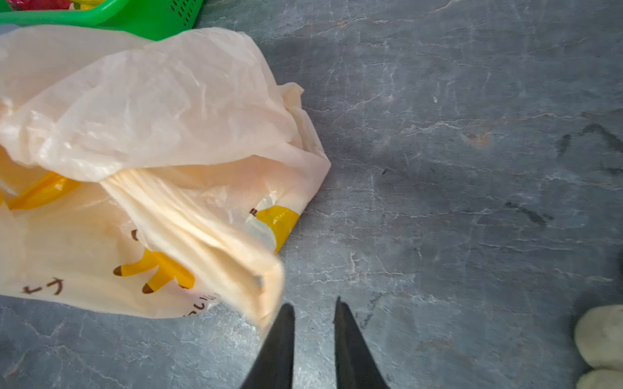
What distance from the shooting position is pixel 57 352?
29.2 cm

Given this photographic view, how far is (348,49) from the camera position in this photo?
249 millimetres

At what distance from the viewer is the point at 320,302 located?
0.21 m

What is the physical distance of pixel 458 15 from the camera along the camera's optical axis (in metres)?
0.22

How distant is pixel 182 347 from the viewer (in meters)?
0.24

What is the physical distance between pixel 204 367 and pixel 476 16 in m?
0.39

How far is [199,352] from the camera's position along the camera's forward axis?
0.23 meters

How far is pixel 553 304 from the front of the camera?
16.1 cm

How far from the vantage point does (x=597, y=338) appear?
14.5 cm

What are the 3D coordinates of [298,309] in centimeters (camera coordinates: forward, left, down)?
(21.3, 1.1, 9.1)

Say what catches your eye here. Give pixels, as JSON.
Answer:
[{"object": "cream rubber glove", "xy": [620, 341]}]

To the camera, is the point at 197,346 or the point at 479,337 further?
the point at 197,346

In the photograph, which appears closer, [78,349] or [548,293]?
[548,293]

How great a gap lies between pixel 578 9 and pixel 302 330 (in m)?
0.34

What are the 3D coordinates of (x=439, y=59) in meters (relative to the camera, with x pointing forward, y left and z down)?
(0.216, -0.118, -0.117)

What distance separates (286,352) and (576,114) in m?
0.25

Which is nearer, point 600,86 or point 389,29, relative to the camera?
point 600,86

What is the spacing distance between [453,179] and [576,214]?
77mm
